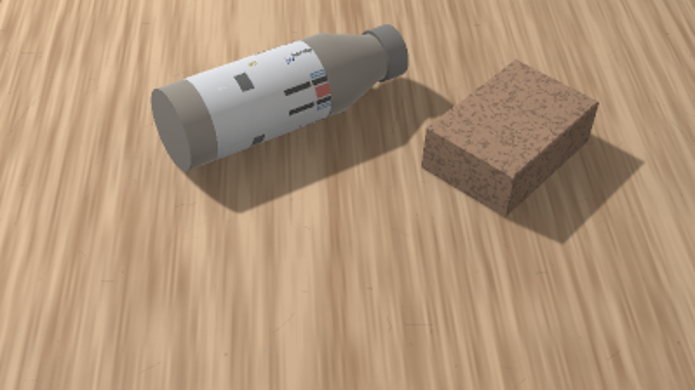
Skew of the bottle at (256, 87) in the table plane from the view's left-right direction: 33°
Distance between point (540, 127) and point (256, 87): 14.6 cm
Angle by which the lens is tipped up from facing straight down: 45°
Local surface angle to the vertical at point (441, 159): 0°
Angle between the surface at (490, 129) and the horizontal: 0°
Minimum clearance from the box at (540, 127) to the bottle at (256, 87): 4.4 cm
